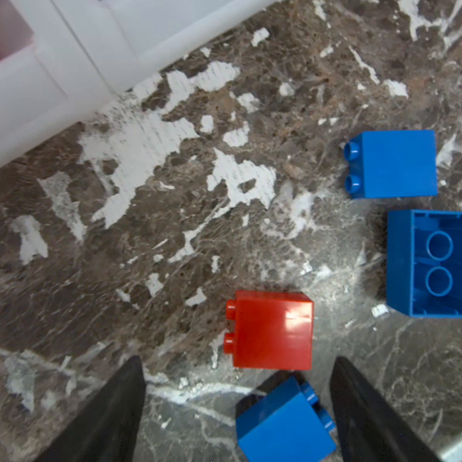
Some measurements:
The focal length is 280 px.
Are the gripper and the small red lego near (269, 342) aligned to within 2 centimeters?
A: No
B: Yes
A: No
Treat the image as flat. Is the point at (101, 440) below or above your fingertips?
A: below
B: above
A: below
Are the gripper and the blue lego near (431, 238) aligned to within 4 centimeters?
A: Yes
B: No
B: No
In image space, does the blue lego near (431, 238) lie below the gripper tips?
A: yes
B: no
B: no
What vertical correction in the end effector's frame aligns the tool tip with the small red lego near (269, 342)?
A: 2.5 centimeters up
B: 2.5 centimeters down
B: 2.5 centimeters down
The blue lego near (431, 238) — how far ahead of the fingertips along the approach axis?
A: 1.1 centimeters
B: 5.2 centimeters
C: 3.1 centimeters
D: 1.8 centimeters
B: 5.2 centimeters
